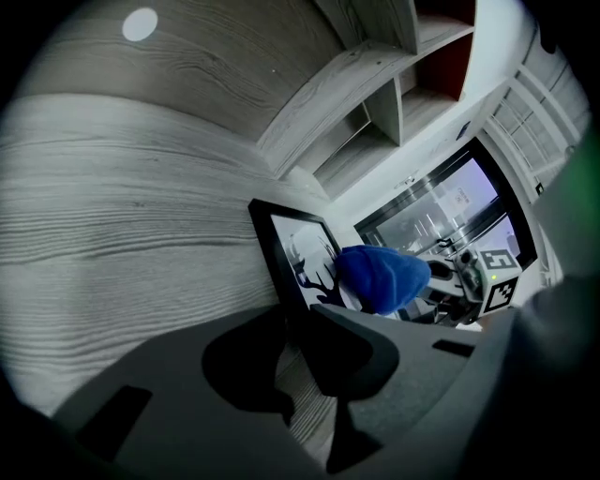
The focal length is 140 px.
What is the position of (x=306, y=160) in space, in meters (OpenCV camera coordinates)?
(0.023, -0.248, 0.417)

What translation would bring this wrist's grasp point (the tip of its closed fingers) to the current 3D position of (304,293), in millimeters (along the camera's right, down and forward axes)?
(-3, -1, 20)

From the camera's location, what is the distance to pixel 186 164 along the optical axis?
0.119m

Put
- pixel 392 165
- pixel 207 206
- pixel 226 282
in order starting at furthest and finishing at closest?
pixel 392 165 > pixel 207 206 > pixel 226 282

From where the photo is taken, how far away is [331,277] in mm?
177

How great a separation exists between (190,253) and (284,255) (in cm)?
8.0

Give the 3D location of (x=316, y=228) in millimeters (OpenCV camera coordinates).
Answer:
(28, -17, 226)

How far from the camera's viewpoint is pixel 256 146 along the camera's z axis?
0.273 meters

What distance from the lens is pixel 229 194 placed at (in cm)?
14.5

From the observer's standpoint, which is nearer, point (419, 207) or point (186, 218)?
point (186, 218)

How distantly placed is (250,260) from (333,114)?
0.243m

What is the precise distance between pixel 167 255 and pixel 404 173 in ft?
5.201

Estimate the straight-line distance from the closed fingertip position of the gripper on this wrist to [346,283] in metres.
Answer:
0.100

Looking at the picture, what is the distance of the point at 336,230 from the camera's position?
0.332 metres

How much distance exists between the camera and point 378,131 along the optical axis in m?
0.344

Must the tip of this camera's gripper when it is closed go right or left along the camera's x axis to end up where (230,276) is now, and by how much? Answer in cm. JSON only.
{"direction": "left", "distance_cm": 6.0}

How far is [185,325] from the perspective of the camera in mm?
61

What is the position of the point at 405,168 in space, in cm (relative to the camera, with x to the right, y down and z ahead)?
(87.4, -57.9, 93.0)

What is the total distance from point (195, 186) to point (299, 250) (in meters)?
0.130

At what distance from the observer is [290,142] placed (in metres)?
0.231

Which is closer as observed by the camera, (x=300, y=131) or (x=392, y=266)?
(x=392, y=266)

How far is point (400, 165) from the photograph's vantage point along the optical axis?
32.56 inches

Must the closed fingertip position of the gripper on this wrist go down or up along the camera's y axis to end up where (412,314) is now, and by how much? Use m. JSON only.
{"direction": "down", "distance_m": 1.085}

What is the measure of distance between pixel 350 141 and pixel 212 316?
547 mm

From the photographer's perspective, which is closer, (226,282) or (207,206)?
(226,282)

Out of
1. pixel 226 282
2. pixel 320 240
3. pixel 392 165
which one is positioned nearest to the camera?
pixel 226 282

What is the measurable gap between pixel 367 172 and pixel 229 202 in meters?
0.409
